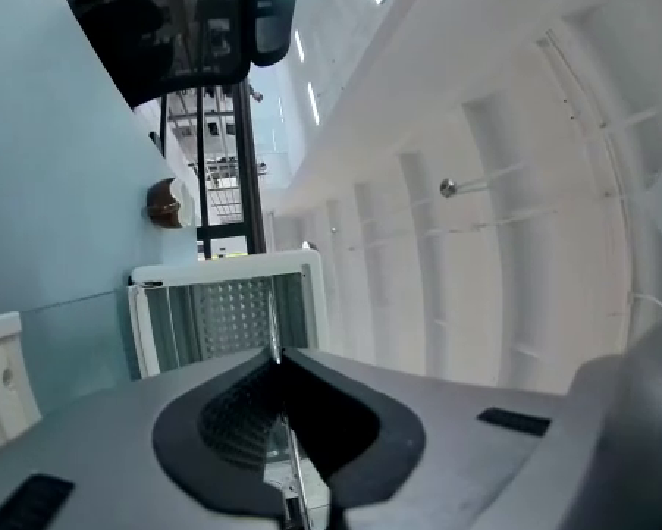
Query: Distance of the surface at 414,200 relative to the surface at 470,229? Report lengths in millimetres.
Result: ~1063 mm
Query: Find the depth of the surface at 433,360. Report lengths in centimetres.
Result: ~357 cm
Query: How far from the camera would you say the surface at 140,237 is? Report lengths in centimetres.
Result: ~27 cm
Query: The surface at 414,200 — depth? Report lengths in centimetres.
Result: ~349 cm
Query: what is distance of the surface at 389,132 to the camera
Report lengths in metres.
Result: ~2.95 m
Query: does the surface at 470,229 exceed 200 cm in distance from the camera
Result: yep
